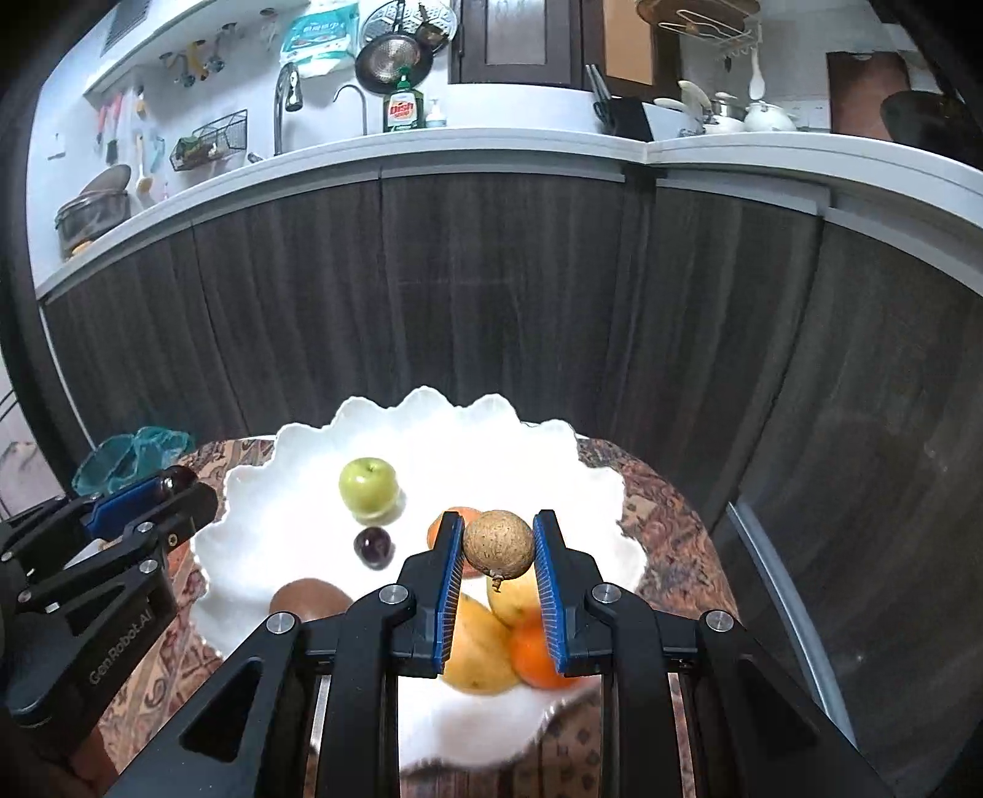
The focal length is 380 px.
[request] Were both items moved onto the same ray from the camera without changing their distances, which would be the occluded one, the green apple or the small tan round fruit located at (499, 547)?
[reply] the green apple
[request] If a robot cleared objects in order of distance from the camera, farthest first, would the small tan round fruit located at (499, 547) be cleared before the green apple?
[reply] no
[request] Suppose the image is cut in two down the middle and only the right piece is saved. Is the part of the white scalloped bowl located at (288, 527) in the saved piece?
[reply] no
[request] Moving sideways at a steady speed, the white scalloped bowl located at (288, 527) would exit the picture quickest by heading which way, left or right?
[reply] left
